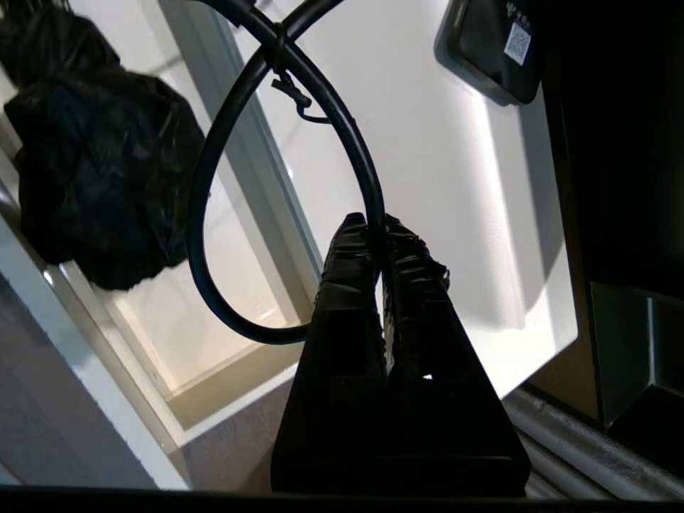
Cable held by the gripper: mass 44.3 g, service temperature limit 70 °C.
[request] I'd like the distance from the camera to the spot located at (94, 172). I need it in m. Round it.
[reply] 0.32 meters or so.
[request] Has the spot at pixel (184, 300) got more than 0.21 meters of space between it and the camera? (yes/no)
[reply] yes
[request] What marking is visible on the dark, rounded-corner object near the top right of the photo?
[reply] A square, QR-style code
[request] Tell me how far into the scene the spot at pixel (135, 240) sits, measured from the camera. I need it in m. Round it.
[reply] I'd say 0.35 meters.
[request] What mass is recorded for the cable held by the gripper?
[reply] The recorded mass of the cable is 44.3 g.
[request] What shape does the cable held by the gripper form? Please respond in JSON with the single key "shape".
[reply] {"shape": "loop"}
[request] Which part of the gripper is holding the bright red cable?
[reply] The fingertips, but the cable is black.
